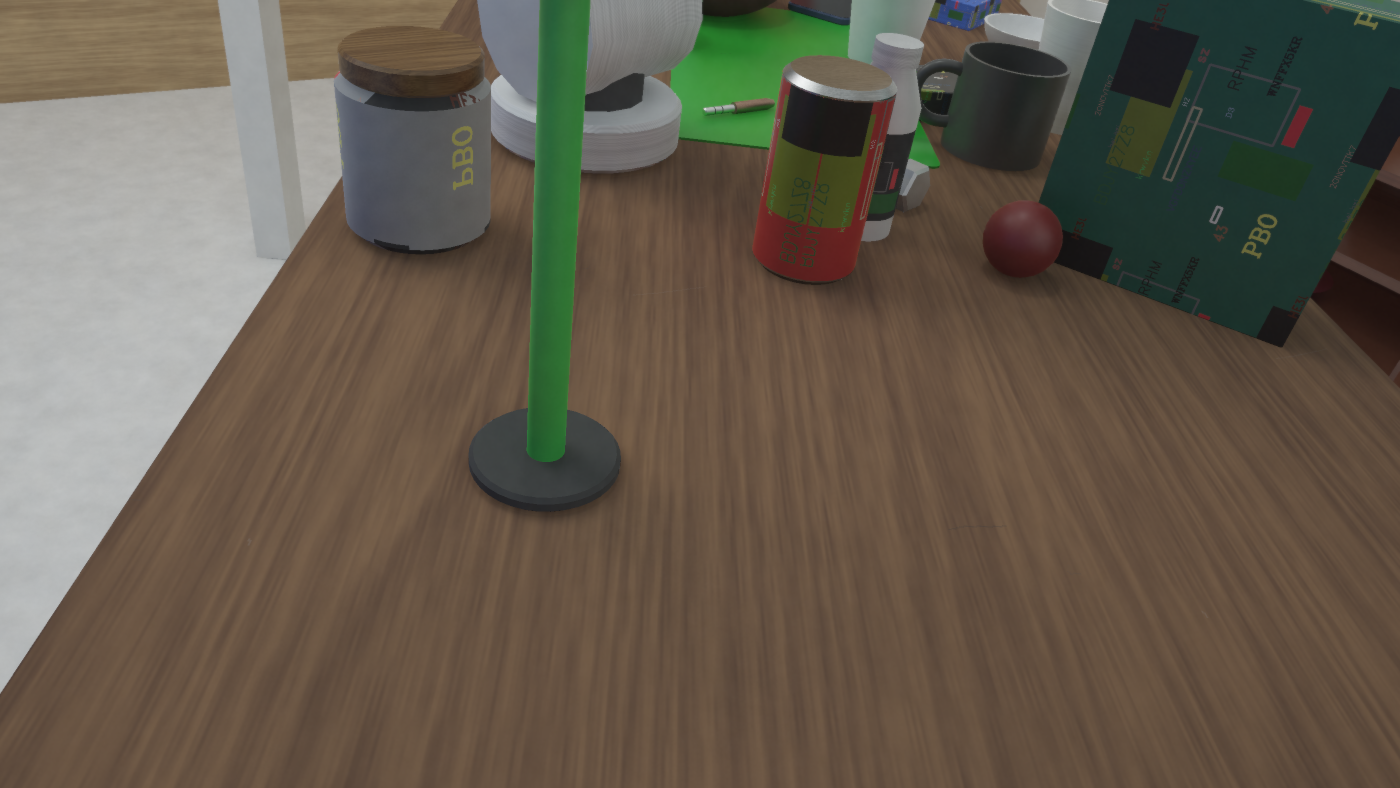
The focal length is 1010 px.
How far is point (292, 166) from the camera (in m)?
2.109
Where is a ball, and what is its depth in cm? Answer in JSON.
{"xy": [1022, 239], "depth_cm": 62.8}
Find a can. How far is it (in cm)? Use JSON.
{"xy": [822, 167], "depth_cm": 57.0}
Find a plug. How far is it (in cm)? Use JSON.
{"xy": [741, 107], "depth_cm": 83.0}
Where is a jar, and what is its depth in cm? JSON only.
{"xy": [414, 138], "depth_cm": 54.2}
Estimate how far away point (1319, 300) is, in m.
1.675
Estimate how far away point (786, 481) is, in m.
0.464
